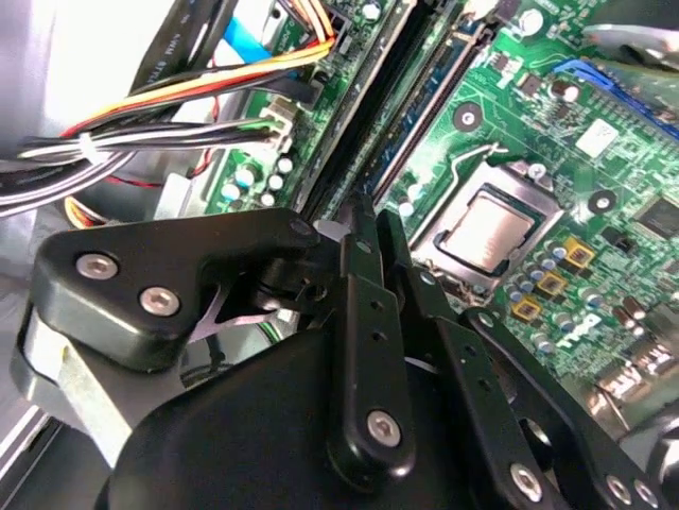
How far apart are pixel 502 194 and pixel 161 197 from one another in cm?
15.6

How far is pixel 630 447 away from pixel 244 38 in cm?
22.9

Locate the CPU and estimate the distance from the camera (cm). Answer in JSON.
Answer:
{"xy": [490, 227], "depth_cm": 18.9}

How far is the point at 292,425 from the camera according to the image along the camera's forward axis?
0.067 metres

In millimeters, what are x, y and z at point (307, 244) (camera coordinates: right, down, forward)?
(-8, -2, 115)

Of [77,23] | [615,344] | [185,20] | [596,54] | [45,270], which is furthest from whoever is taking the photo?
[615,344]

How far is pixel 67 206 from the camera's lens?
164 millimetres

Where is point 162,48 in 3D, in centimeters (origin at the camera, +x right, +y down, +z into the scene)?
(-4.7, -5.5, 11.3)

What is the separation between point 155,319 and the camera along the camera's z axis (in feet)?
0.229

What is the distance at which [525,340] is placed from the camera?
0.753 ft

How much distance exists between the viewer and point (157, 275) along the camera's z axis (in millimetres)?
78

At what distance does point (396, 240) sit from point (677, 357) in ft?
0.595

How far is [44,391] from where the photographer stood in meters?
0.080

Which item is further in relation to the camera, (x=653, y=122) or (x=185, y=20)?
(x=653, y=122)

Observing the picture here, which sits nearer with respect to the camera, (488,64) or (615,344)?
(488,64)

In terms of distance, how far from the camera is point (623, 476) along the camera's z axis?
8.7cm

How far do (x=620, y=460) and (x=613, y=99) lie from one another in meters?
0.137

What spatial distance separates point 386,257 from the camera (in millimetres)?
140
